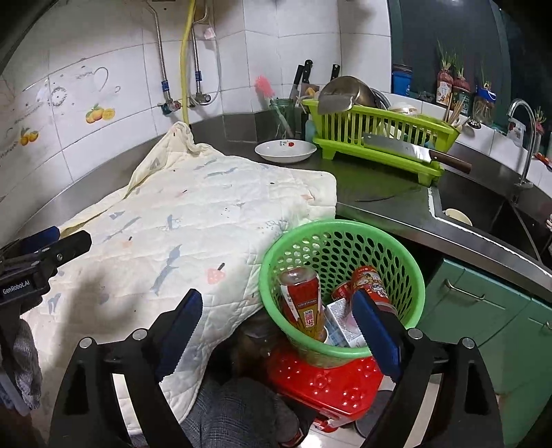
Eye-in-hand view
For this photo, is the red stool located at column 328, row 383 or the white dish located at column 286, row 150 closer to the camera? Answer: the red stool
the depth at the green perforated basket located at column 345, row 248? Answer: 43.0cm
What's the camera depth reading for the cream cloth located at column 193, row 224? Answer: 36.4cm
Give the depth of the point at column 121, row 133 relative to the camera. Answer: 46.8cm
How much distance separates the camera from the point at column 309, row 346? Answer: 23.0cm
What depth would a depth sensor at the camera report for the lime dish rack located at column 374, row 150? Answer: 48.3cm
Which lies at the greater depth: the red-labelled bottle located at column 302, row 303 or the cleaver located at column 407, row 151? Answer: the cleaver
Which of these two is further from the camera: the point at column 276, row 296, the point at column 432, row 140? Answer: the point at column 432, row 140
